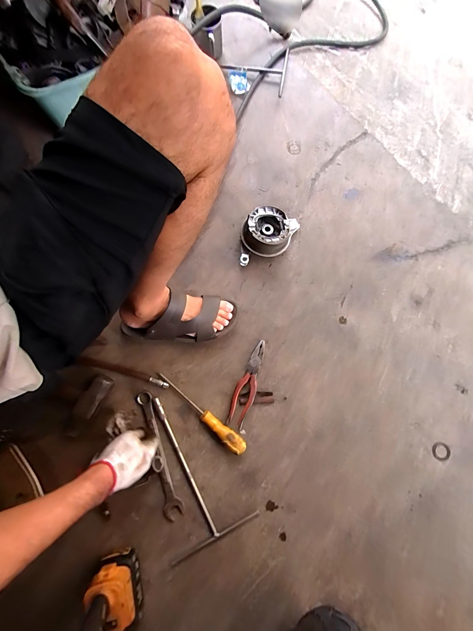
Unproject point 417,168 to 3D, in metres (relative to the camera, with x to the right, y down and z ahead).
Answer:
(0.524, -0.425, 0.754)

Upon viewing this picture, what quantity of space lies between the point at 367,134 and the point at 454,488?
0.920 metres

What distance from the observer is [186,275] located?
66.3 cm

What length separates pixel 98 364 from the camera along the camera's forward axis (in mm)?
604

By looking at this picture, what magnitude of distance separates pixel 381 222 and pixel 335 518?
27.99 inches

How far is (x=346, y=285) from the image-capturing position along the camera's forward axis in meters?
0.653

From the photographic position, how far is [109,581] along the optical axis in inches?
18.14

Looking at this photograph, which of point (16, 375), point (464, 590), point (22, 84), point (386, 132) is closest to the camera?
point (16, 375)

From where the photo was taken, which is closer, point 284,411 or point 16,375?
point 16,375

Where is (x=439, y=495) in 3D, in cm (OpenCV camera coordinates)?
(43.8, 38.8, 56.2)

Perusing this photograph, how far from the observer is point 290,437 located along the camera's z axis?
22.86 inches

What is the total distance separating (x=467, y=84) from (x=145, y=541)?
64.64 inches

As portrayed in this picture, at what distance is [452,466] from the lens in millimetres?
573

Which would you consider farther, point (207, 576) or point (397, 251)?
point (397, 251)

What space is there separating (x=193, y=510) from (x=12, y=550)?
1.116 feet

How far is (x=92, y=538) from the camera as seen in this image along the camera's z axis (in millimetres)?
525

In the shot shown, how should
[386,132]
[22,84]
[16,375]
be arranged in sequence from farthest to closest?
[386,132], [22,84], [16,375]

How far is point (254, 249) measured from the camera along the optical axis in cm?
63.3

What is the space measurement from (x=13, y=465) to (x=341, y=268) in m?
0.926

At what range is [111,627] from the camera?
0.443 m

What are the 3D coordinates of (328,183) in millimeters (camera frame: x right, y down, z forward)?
(253, -364, 720)

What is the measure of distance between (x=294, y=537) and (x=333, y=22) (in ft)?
5.012

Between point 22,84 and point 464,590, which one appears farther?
point 22,84
